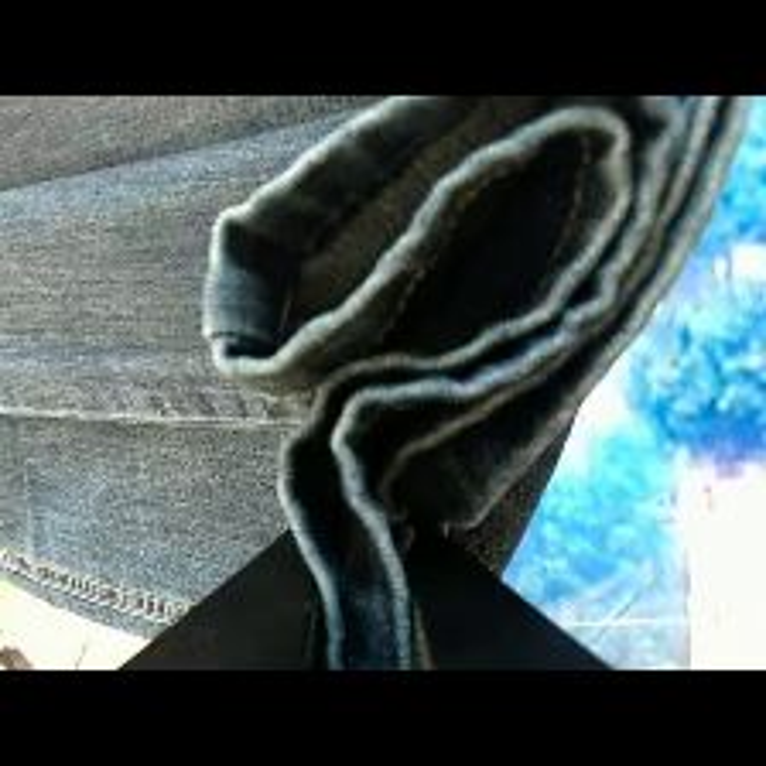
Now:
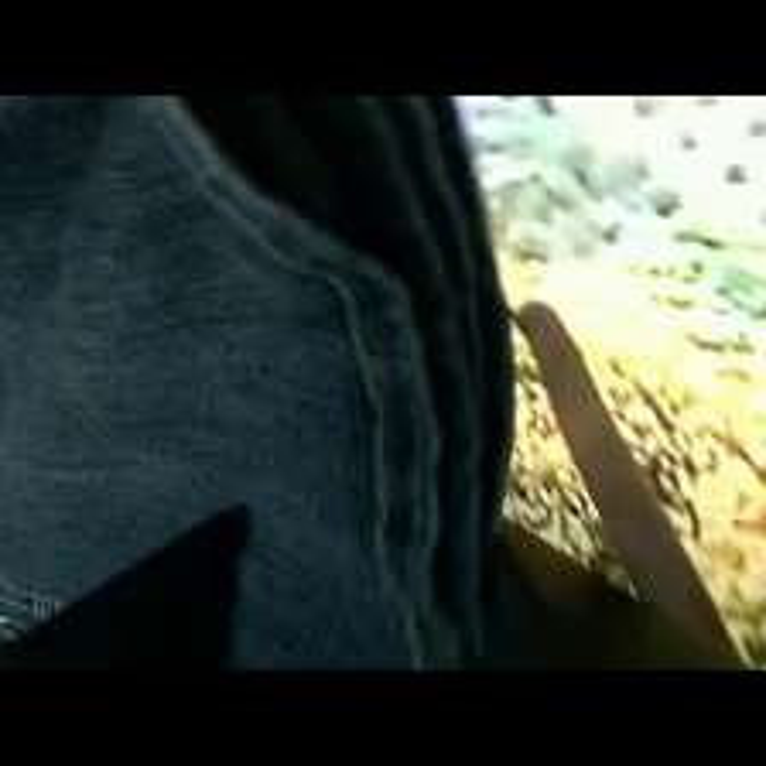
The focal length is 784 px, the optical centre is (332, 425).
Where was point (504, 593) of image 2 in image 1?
on the gripper
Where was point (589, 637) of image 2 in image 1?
on the gripper
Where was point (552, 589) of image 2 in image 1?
on the gripper
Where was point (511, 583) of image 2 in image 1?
on the gripper
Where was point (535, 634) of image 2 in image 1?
on the gripper
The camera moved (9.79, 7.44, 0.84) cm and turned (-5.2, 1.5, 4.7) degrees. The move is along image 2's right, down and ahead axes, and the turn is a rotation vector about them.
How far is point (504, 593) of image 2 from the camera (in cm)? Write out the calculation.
Same point in image 1: it moves with the camera, so can't triangulate
Depth ≈ 14.7 cm
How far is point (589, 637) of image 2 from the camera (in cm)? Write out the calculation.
Same point in image 1: it moves with the camera, so can't triangulate
Depth ≈ 11.0 cm
